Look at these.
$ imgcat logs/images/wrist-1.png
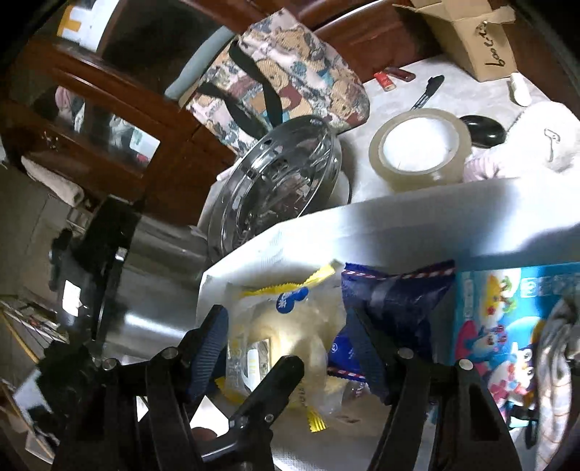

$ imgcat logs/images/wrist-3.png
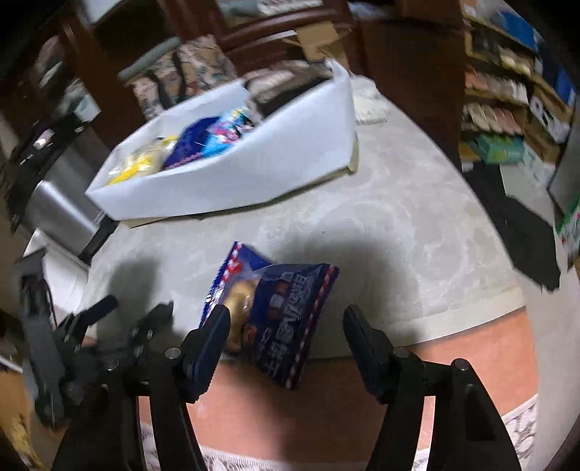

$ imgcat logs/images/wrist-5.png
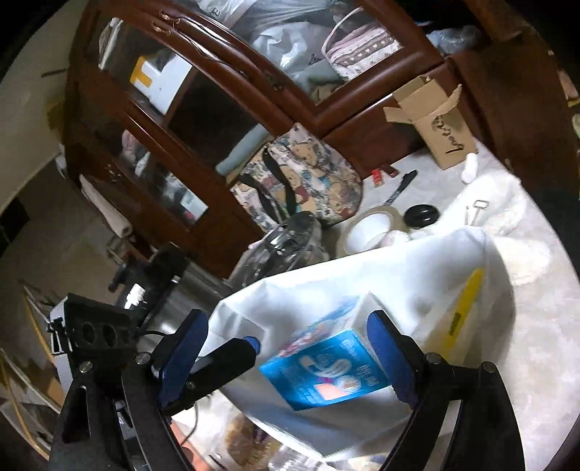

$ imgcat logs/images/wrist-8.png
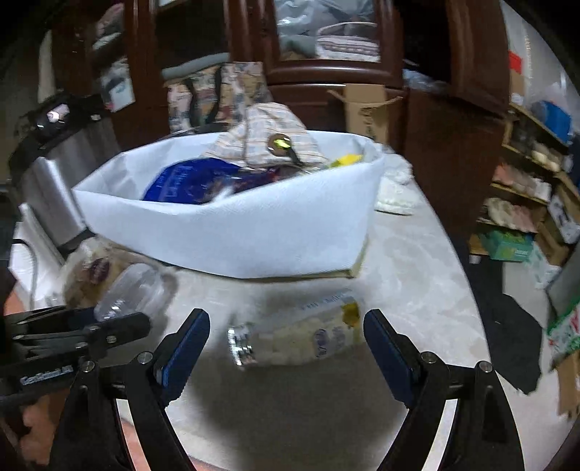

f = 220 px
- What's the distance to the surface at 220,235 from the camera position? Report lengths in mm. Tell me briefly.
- The camera depth at the surface at 220,235 is 126 mm.
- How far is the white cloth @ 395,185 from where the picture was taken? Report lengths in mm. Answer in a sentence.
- The distance from the camera to the white cloth @ 395,185 is 237 mm.
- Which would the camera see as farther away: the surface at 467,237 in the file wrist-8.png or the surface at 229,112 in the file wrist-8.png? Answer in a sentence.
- Of the surface at 467,237 in the file wrist-8.png and the surface at 229,112 in the file wrist-8.png, the more remote from the camera is the surface at 467,237 in the file wrist-8.png.
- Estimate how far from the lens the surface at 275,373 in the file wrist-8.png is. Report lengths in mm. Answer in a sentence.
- The depth of the surface at 275,373 in the file wrist-8.png is 131 mm.
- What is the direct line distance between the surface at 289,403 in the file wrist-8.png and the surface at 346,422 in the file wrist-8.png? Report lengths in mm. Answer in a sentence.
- A straight line from the surface at 289,403 in the file wrist-8.png to the surface at 346,422 in the file wrist-8.png would be 38 mm long.
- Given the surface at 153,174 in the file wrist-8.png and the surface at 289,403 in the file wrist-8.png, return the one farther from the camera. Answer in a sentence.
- Of the surface at 153,174 in the file wrist-8.png and the surface at 289,403 in the file wrist-8.png, the camera is farther from the surface at 153,174 in the file wrist-8.png.
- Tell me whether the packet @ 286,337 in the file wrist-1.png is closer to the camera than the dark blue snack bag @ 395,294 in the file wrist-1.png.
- No
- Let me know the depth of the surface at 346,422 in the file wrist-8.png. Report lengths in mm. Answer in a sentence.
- The surface at 346,422 in the file wrist-8.png is at a depth of 102 mm.
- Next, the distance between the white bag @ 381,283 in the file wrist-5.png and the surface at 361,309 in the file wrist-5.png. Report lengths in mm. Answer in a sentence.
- The direct distance between the white bag @ 381,283 in the file wrist-5.png and the surface at 361,309 in the file wrist-5.png works out to 33 mm.
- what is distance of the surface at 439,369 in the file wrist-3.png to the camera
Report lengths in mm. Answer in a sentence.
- The surface at 439,369 in the file wrist-3.png has a depth from the camera of 65 mm.
